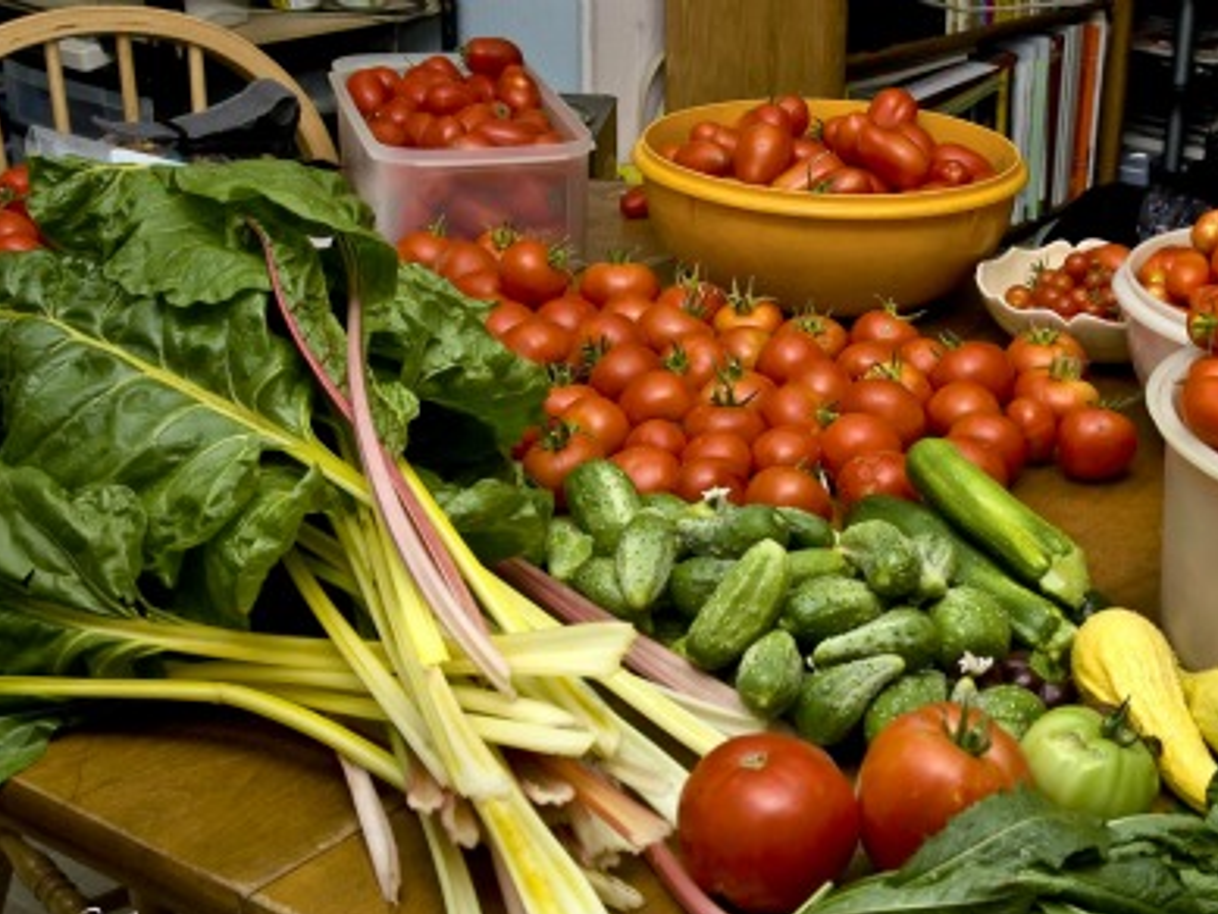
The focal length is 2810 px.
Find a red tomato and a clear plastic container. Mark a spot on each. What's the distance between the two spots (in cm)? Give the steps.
Red tomato: pixel (765, 821), depth ≈ 149.7 cm
Clear plastic container: pixel (464, 173), depth ≈ 224.2 cm
Offset across the image ≈ 50.0 cm
Depth offset = 224.2 − 149.7 = 74.5 cm
Total distance = √(offset across the image² + depth offset²) = √(50.0² + 74.5²) = 89.7 cm
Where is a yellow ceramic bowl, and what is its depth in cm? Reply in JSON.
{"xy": [828, 223], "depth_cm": 214.3}
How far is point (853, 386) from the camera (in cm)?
197.7
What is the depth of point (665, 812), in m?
1.562
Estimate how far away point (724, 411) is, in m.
1.923
